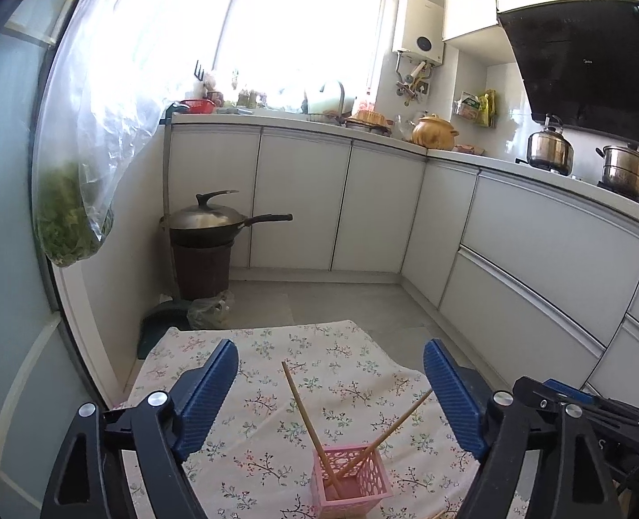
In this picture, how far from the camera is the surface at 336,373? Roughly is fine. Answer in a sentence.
The distance from the camera to the surface at 336,373 is 50cm.
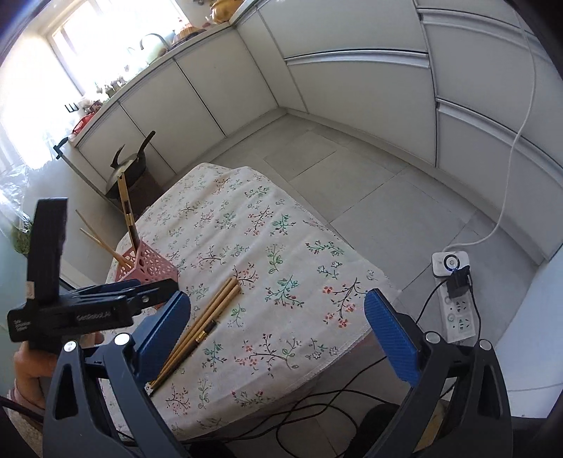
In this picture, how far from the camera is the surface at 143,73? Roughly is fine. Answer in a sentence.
The distance from the camera to the surface at 143,73 is 79cm.
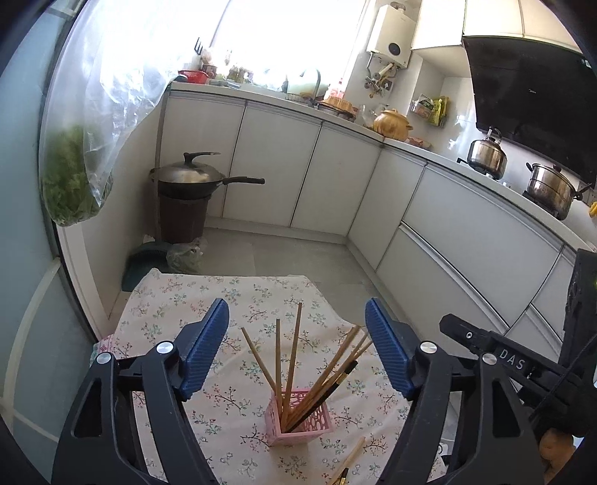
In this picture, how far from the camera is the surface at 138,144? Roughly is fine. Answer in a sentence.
The distance from the camera to the surface at 138,144 is 69cm.
